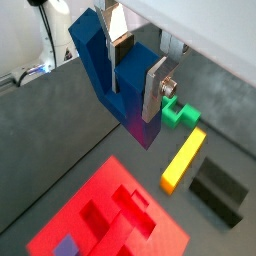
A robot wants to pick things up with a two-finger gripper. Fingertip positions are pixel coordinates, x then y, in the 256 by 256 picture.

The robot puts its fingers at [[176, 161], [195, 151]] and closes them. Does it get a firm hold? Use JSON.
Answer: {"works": false, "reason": "too_narrow"}

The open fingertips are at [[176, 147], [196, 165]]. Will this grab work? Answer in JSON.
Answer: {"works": true}

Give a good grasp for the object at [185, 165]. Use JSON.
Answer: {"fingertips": [[175, 153], [191, 168]]}

